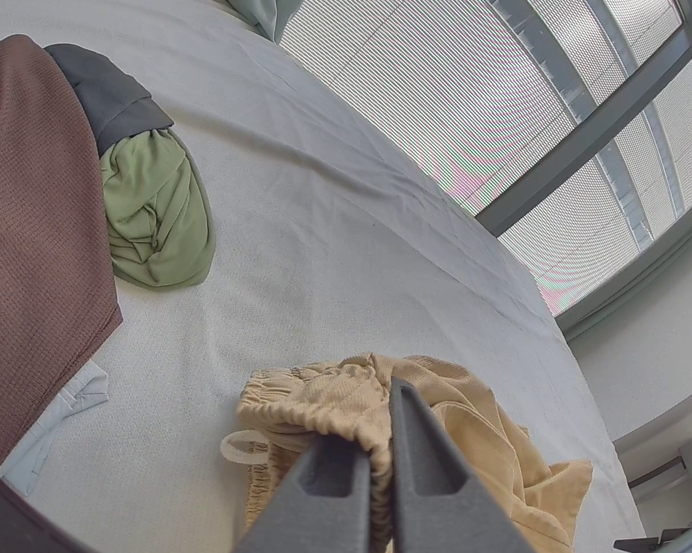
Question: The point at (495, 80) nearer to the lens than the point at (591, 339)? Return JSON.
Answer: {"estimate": true}

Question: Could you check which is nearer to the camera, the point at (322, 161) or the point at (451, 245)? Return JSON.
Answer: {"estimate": "point at (322, 161)"}

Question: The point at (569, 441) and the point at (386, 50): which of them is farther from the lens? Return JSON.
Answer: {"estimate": "point at (386, 50)"}

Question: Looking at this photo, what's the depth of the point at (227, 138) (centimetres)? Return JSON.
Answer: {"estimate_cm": 34.7}

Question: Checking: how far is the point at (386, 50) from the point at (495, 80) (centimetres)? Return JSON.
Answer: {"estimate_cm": 46.8}

